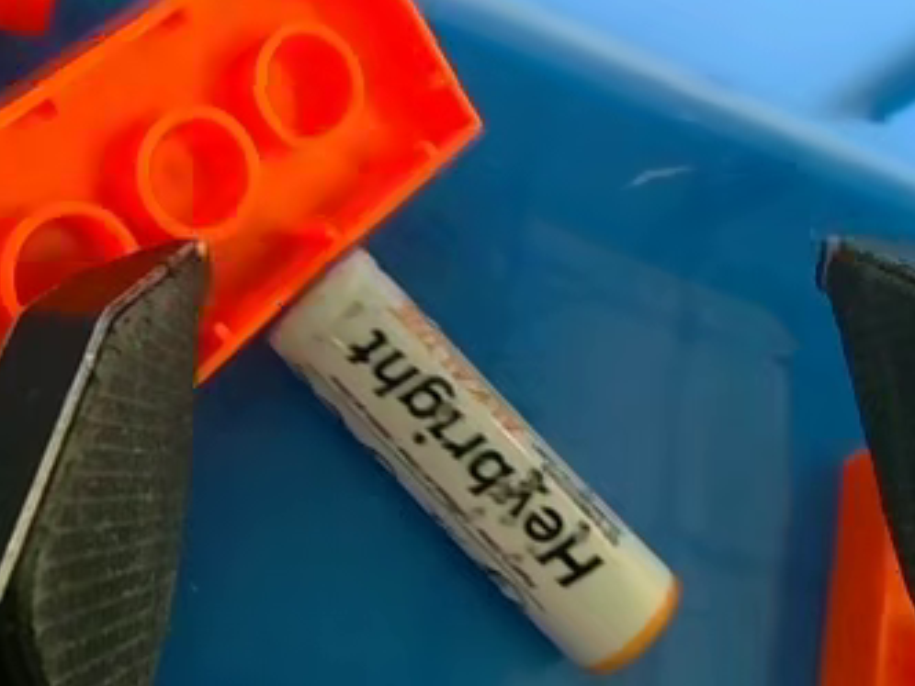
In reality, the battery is 14mm wide.
